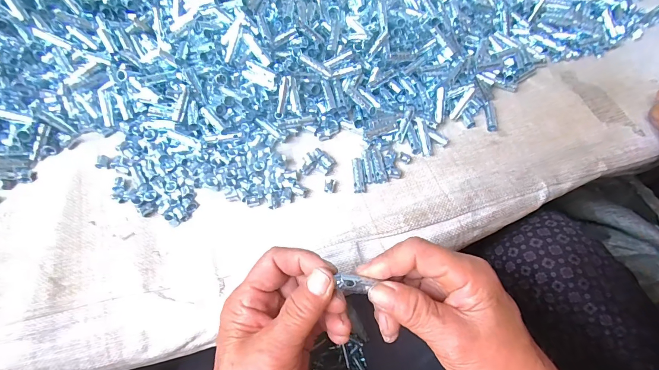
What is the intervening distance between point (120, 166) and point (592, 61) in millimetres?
603

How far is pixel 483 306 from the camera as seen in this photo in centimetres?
19.3

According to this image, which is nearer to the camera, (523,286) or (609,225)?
(523,286)

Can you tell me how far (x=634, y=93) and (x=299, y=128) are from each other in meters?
0.432

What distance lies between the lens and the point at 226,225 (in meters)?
0.318

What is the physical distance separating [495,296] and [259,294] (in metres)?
0.143

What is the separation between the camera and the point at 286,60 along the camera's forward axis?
0.372 metres

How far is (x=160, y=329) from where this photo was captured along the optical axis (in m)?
0.280

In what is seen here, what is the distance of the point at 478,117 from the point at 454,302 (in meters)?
0.261

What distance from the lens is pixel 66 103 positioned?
35.6 cm

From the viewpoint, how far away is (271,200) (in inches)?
12.71

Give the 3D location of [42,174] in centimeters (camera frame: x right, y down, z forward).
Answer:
(-29.4, -1.1, 33.8)

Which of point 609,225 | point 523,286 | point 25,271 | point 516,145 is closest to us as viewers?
point 25,271

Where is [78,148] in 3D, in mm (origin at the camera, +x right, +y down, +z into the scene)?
(-268, -39, 352)

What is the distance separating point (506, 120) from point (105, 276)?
1.477 ft

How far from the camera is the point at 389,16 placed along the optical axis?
40.3cm

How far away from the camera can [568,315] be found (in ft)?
1.052

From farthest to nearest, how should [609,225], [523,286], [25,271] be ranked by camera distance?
[609,225]
[523,286]
[25,271]

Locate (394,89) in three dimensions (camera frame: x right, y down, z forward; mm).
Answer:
(77, -113, 389)

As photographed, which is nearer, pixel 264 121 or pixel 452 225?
pixel 452 225

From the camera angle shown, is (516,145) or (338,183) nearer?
(338,183)

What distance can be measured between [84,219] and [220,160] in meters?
0.137

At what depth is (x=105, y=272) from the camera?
29.4 cm
